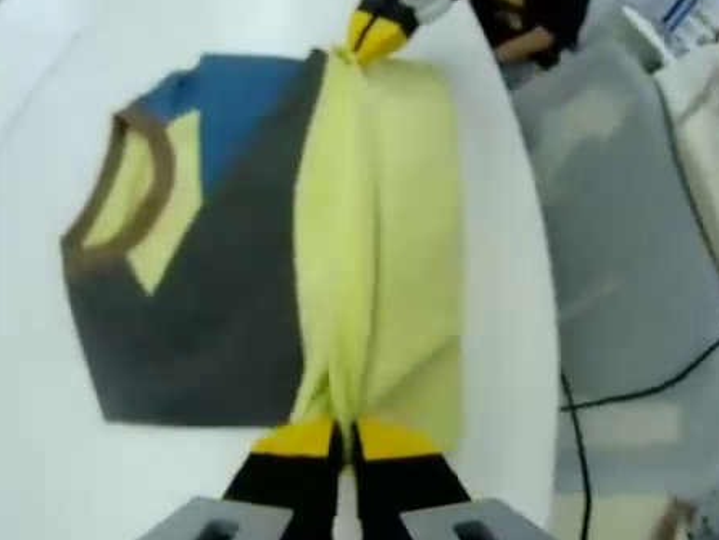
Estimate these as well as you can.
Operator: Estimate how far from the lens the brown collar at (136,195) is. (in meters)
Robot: 0.20 metres.
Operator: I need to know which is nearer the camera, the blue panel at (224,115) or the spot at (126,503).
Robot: The spot at (126,503).
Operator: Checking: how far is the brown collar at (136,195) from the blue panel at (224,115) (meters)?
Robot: 0.09 metres.
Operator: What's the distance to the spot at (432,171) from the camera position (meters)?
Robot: 0.26 metres.
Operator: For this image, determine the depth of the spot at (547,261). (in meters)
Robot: 0.27 metres.
